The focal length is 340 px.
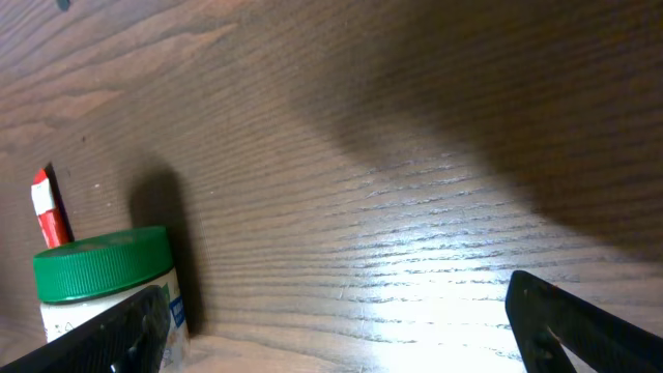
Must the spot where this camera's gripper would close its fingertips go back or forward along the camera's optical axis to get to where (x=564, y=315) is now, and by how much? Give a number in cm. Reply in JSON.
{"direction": "back", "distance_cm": 2.3}

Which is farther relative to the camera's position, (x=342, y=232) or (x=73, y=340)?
(x=342, y=232)

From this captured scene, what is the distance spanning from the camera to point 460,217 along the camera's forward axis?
0.439 feet

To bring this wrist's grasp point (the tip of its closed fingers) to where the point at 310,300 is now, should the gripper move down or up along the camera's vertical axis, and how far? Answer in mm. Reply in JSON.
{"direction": "down", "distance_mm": 25}

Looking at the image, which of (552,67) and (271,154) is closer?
(552,67)

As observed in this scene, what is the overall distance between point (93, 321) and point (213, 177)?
12.4 centimetres

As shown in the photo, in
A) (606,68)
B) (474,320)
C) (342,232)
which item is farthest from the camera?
(342,232)

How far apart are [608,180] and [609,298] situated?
1.63 inches

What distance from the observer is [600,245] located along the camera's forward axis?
4.50 inches

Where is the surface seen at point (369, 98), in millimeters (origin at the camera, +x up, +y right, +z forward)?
(37, 17, 143)

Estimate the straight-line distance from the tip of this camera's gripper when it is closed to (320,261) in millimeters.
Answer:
73

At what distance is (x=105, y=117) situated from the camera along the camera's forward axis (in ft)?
0.76

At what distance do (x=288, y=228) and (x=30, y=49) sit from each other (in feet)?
0.85

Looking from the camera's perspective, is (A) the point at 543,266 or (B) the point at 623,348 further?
(A) the point at 543,266

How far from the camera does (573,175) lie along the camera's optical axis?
11.5cm

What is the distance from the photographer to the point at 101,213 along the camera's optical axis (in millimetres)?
250

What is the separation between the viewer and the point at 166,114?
0.20 meters

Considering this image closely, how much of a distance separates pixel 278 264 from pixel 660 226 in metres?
0.15

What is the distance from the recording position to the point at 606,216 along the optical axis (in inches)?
4.43

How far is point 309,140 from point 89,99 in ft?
0.59

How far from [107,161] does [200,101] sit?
103mm

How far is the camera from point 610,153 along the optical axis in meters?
0.11

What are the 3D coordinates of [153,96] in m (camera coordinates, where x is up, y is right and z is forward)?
(0.054, -0.107, 0.205)

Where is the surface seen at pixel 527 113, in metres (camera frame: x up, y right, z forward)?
(0.025, 0.071, 0.118)

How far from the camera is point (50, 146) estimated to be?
0.27 metres

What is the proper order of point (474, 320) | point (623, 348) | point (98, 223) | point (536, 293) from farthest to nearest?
point (98, 223)
point (474, 320)
point (536, 293)
point (623, 348)

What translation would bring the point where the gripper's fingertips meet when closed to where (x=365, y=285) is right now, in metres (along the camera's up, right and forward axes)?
(-0.012, 0.018, 0.063)
